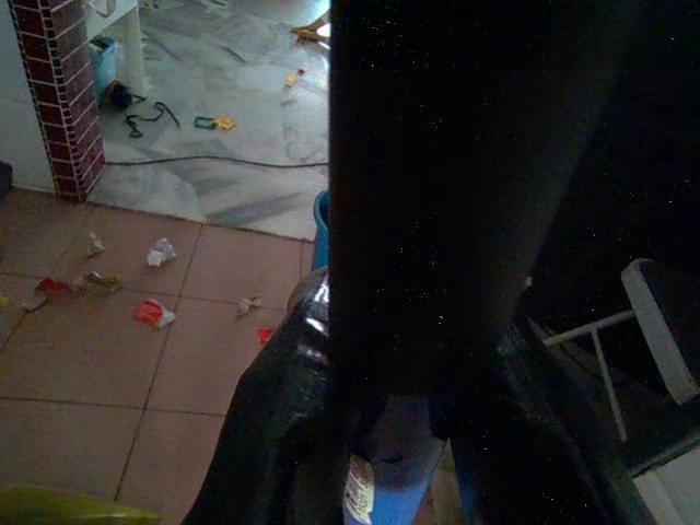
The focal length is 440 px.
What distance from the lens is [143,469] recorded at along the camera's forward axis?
2.555 feet

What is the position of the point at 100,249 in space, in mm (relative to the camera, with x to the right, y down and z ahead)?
(-604, -15, 1067)

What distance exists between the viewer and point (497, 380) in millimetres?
63

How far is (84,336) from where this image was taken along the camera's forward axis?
0.909 meters

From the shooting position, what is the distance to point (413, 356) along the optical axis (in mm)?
62

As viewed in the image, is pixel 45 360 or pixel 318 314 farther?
pixel 45 360

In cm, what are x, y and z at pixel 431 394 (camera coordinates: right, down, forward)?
(1.2, 2.1, 6.8)

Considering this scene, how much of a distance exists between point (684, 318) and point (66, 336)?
46.06 inches

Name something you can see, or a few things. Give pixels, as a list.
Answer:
- broom handle (359,493)

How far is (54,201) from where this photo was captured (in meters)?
1.147

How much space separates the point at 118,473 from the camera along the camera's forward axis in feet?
2.515

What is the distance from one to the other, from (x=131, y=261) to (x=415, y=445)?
112.8 centimetres

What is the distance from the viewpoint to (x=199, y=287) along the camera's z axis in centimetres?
106.7

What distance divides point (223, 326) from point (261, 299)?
120 millimetres

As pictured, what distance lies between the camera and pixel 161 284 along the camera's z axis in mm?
1044

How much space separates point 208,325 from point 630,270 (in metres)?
0.897

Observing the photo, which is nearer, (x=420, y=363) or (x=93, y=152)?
(x=420, y=363)

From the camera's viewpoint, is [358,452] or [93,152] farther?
[93,152]
